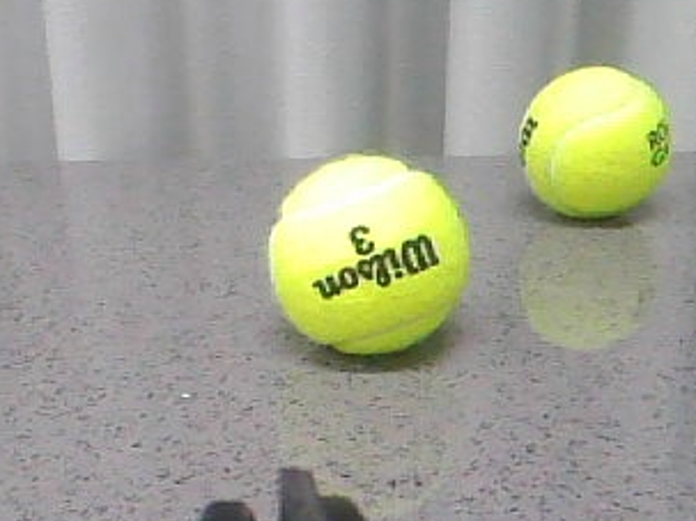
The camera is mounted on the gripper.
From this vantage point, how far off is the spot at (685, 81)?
Around 655 millimetres.
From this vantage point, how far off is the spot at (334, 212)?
Around 382 millimetres.
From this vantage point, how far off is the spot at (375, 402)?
Around 371 millimetres.
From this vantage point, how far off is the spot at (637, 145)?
Around 520 millimetres.
